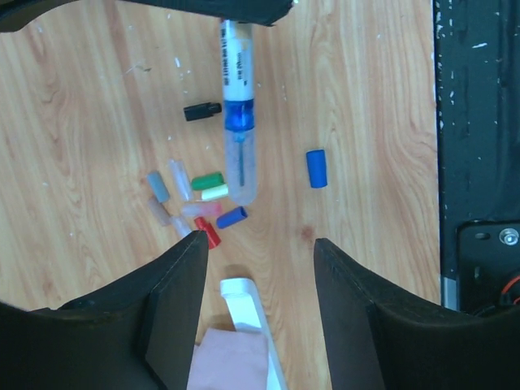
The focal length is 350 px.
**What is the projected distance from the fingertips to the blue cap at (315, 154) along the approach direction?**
Roughly 13.8 cm.

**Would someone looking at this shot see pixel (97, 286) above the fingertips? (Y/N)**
N.

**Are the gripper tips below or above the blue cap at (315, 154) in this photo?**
Below.

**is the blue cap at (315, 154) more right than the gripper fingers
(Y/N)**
Y.

